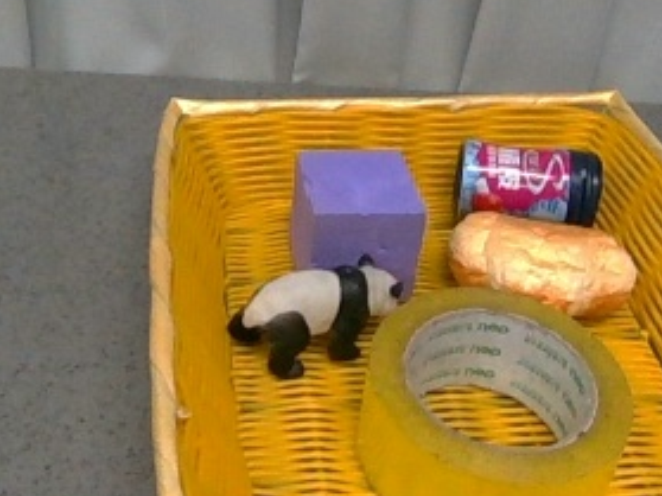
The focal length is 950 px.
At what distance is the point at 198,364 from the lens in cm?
42.2

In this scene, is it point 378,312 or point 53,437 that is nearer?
point 53,437

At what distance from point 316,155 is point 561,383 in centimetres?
17.2

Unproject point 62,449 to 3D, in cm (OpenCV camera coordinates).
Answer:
(-12.2, 9.1, 43.1)

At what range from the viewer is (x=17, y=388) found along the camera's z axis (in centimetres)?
45.5

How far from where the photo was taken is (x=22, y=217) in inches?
22.06

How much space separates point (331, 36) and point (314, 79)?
0.133 feet

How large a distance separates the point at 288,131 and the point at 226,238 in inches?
3.02

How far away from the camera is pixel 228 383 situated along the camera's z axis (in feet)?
1.497

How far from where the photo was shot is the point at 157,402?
365 millimetres

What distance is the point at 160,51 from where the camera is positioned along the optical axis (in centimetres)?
70.3

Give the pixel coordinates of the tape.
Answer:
(492, 430)

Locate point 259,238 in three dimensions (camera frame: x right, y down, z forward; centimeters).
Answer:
(-4.2, -0.6, 55.7)

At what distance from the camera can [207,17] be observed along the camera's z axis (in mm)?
682

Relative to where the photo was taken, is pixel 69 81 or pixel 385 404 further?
pixel 69 81

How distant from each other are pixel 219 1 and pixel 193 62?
2.24 inches

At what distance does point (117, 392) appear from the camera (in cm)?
46.1
